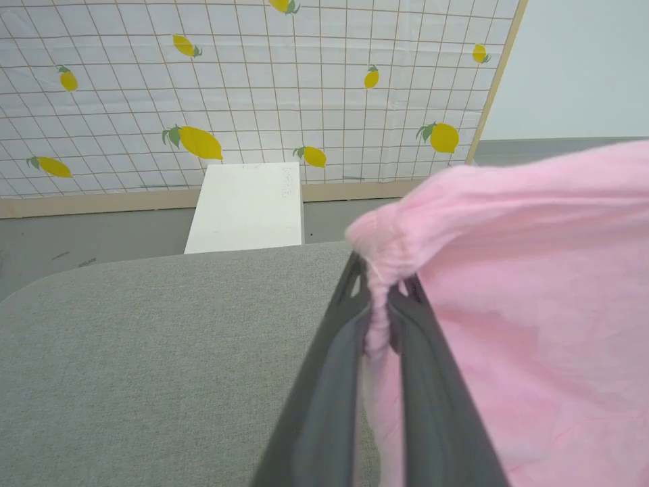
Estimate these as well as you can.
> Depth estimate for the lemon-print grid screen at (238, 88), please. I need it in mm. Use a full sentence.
As far as I can tell, the lemon-print grid screen at (238, 88) is 683 millimetres from the camera.
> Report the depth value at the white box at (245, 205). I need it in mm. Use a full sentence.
The distance between the lens and the white box at (245, 205) is 737 millimetres.
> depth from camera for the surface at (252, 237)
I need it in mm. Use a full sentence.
Looking through the camera, the surface at (252, 237) is about 678 millimetres away.
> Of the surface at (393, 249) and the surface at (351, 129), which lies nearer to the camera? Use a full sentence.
Of the surface at (351, 129) and the surface at (393, 249), the one nearer the lens is the surface at (393, 249).
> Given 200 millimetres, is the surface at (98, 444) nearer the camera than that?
No.
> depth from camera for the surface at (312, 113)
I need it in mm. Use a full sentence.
The distance between the lens and the surface at (312, 113) is 735 millimetres.
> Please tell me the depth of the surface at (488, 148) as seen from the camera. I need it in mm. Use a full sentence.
The camera sees the surface at (488, 148) at a depth of 1046 millimetres.
